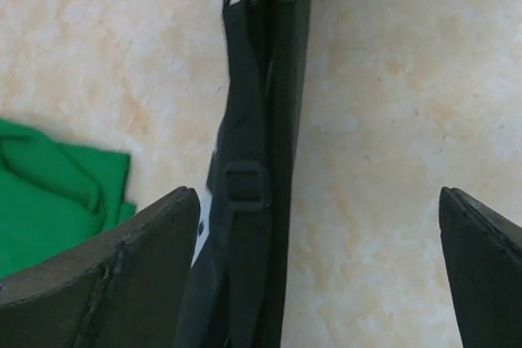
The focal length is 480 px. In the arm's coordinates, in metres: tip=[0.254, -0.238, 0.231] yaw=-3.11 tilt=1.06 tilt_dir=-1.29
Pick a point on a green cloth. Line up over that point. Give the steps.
Green cloth: pixel (28, 190)
Going straight down, the gripper lands at: (436, 206)
Error right in the picture ≈ -0.341 m
Error up in the picture ≈ 0.012 m
Picture right, in the arm's axes = (cos(yaw), sin(yaw)) = (cos(-3.11), sin(-3.11)) = (-1.000, -0.032)
Picture up, in the arm's axes = (-sin(yaw), cos(yaw)) = (0.032, -1.000)
Move = error right × picture right + error up × picture up = -0.341 × (-1.000, -0.032) + 0.012 × (0.032, -1.000) = (0.341, -0.001) m
Target = tip + move = (0.254, -0.238) + (0.341, -0.001) = (0.595, -0.239) m
Distance to move = √(0.341² + (-0.001)²) = 0.341 m
Lined up to begin with (within 0.02 m)? 0.341 ≥ 0.02, so no
